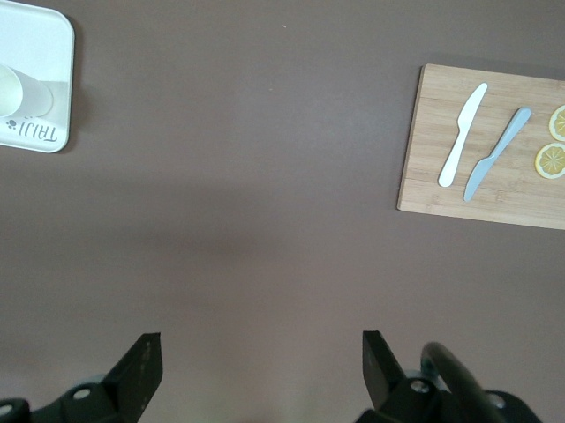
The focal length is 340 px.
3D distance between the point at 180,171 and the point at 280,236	20.4 cm.
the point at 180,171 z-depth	58.0 cm.
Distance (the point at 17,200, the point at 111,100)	24.3 cm.
